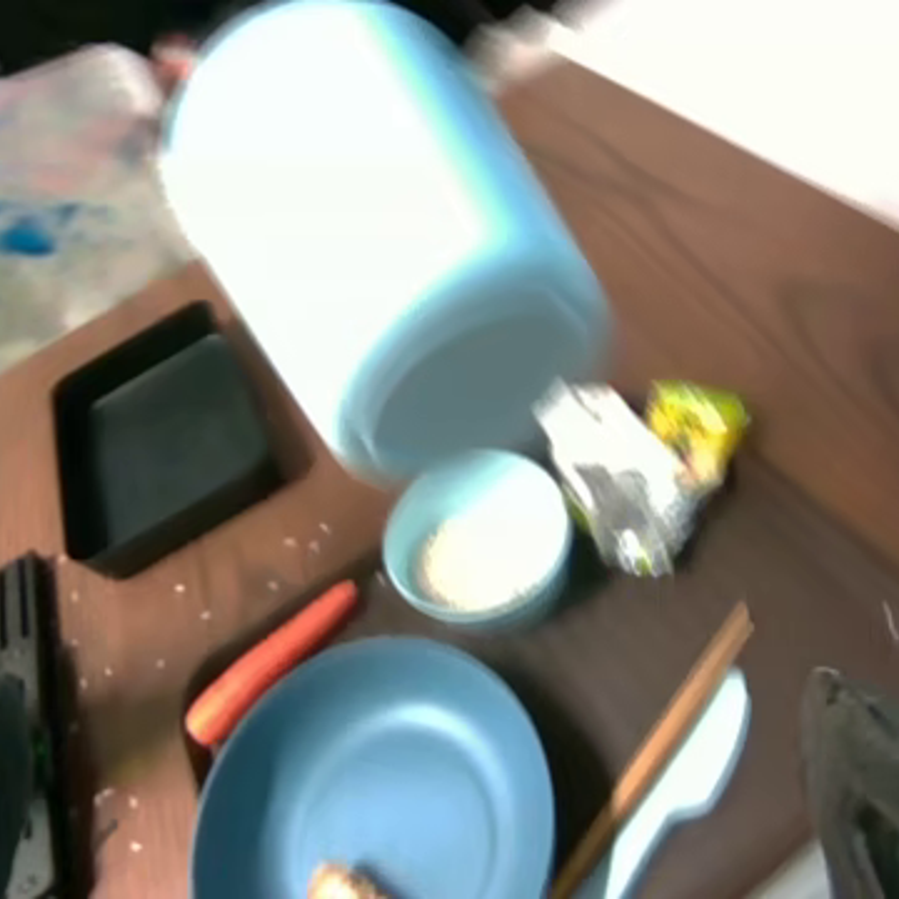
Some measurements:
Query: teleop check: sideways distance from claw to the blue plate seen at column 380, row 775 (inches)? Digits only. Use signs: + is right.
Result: -1.0
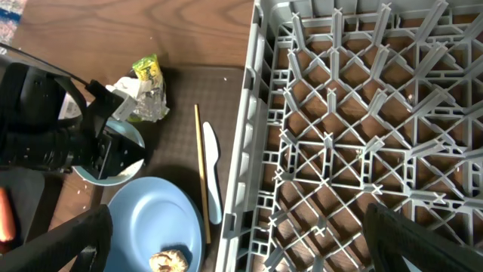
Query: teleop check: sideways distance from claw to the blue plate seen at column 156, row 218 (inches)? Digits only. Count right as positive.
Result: -5.9
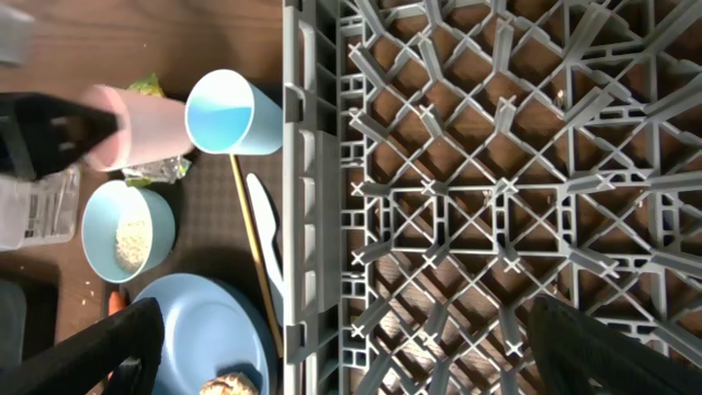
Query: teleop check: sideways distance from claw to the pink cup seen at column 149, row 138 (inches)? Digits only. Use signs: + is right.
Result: -7.8
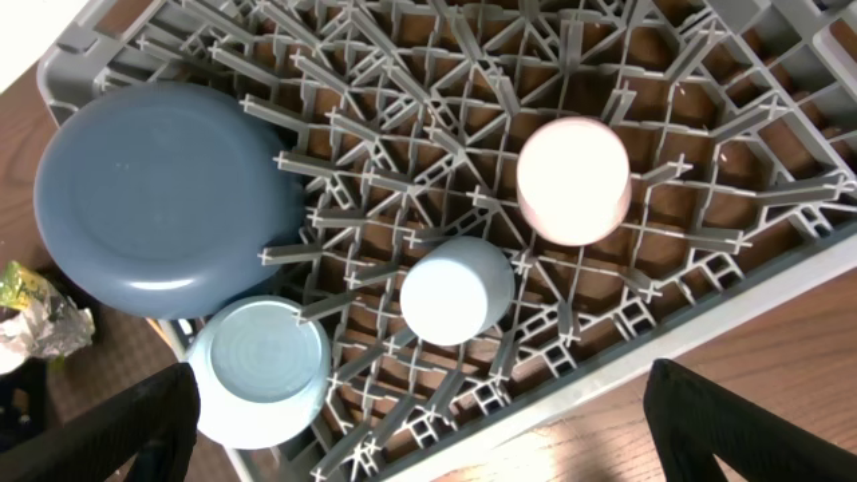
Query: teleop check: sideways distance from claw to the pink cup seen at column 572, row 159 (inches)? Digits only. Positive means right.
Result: 3.1
